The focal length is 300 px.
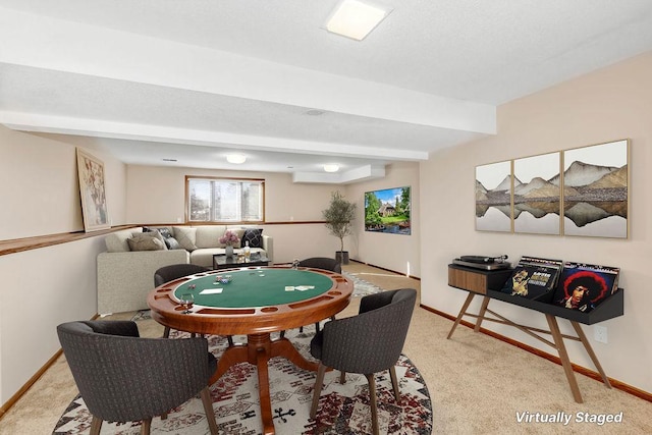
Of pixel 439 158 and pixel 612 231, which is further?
pixel 439 158

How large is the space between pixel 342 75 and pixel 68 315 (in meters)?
3.48

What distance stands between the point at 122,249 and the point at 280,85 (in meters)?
3.25

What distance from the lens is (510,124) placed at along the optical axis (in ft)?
9.99

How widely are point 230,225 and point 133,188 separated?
84.2 inches

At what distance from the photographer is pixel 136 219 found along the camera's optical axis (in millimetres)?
6496

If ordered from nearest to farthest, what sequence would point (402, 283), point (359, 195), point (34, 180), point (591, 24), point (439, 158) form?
point (591, 24) → point (34, 180) → point (439, 158) → point (402, 283) → point (359, 195)

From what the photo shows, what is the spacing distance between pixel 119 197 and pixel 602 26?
272 inches

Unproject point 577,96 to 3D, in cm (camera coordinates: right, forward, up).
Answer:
(209, 252, 101)

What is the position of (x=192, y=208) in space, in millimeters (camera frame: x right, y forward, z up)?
(-3118, 7043, 213)

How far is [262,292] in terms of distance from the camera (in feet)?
7.10

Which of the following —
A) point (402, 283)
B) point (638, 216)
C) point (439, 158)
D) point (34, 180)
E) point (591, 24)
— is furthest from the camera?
point (402, 283)

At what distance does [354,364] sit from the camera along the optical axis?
1762 mm

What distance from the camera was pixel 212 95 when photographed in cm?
212

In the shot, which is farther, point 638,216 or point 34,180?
point 34,180

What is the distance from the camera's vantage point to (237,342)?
10.3 ft

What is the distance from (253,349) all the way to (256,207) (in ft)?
18.8

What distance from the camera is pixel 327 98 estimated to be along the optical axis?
241 centimetres

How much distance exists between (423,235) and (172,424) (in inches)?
136

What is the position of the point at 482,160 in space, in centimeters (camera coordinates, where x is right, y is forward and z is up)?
(173, 336, 63)

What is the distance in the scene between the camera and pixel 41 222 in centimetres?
298

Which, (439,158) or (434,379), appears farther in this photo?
(439,158)

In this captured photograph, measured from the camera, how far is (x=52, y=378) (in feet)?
8.04
